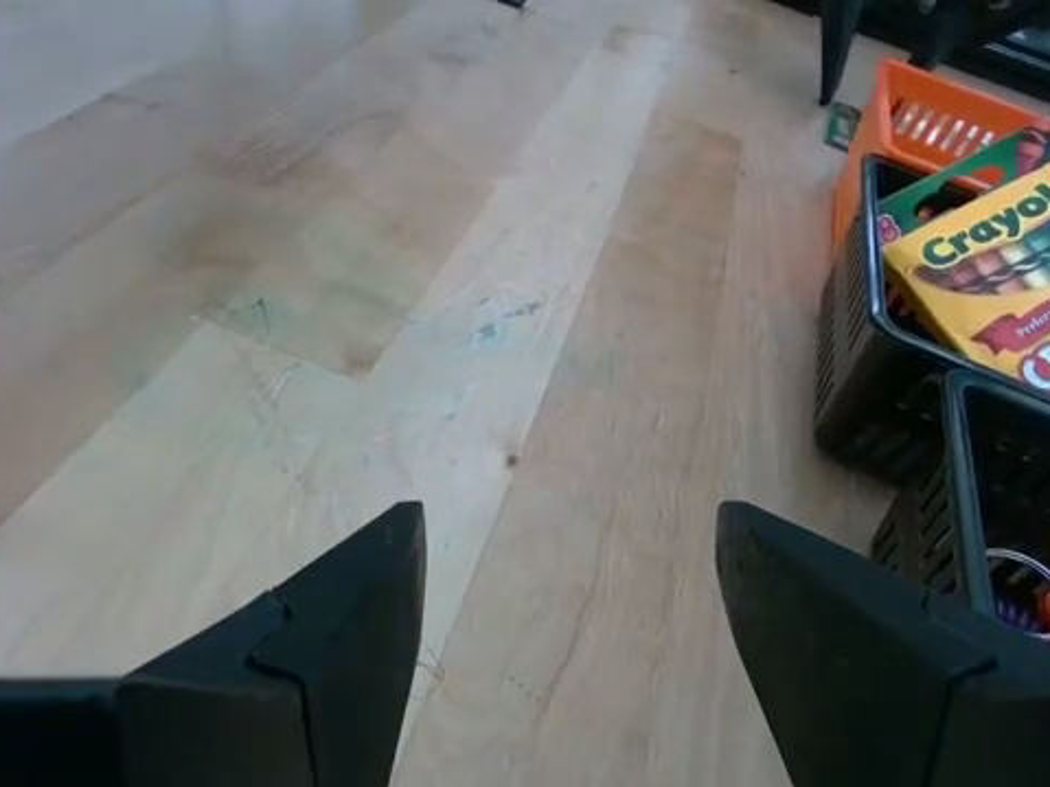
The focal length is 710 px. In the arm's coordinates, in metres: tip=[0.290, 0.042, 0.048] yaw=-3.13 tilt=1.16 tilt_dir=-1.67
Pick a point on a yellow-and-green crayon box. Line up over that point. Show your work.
Yellow-and-green crayon box: pixel (1046, 275)
Where the gripper would land: (485, 682)
Gap right in the picture ≈ 0.151 m
Gap up in the picture ≈ 0.108 m
Picture right, in the arm's axes = (cos(yaw), sin(yaw)) = (cos(-3.13), sin(-3.13)) = (-1.000, -0.012)
Picture up, in the arm's axes = (-sin(yaw), cos(yaw)) = (0.012, -1.000)
Move = gap right × picture right + gap up × picture up = 0.151 × (-1.000, -0.012) + 0.108 × (0.012, -1.000) = (-0.150, -0.110) m
New position = tip + move = (0.290, 0.042) + (-0.150, -0.110) = (0.140, -0.068) m
Length of the move = √((-0.150)² + (-0.110)²) = 0.186 m
Lined up before moving (within 0.02 m)? 0.186 ≥ 0.02, so no
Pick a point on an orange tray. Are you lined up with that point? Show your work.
Orange tray: pixel (928, 121)
Where the gripper would land: (485, 682)
Gap right in the picture ≈ 0.184 m
Gap up in the picture ≈ 0.248 m
Picture right, in the arm's axes = (cos(yaw), sin(yaw)) = (cos(-3.13), sin(-3.13)) = (-1.000, -0.012)
Picture up, in the arm's axes = (-sin(yaw), cos(yaw)) = (0.012, -1.000)
Move = gap right × picture right + gap up × picture up = 0.184 × (-1.000, -0.012) + 0.248 × (0.012, -1.000) = (-0.181, -0.250) m
New position = tip + move = (0.290, 0.042) + (-0.181, -0.250) = (0.109, -0.208) m
Length of the move = √((-0.181)² + (-0.250)²) = 0.309 m
Lined up (within 0.02 m)? 0.309 ≥ 0.02, so no
